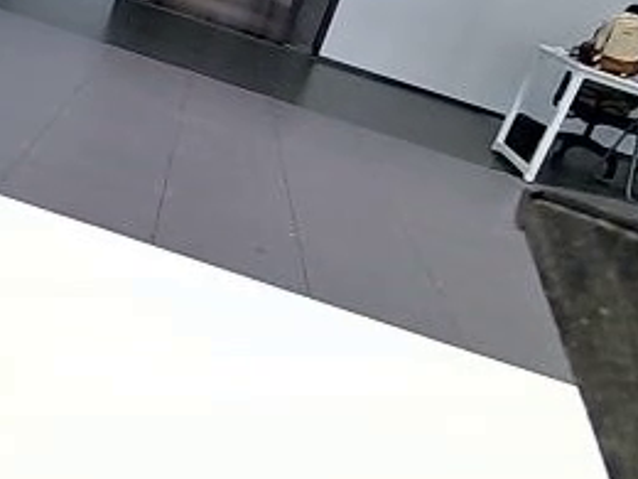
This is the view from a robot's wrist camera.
Measured from the camera, the farther of the spot at pixel column 276, row 421 and the spot at pixel column 435, row 345 is the spot at pixel column 435, row 345.
Looking through the camera, the spot at pixel column 430, row 386 is about 51.6 cm away.
In this image, the depth of the spot at pixel column 491, row 372 is roughly 56.7 cm.
The z-distance from the camera to the spot at pixel column 182, row 330 is 45.2 cm.
The z-distance from the camera to the spot at pixel column 322, row 450 is 41.3 cm.
Judging by eye, the spot at pixel column 440, row 455 is 45.5 cm from the camera.
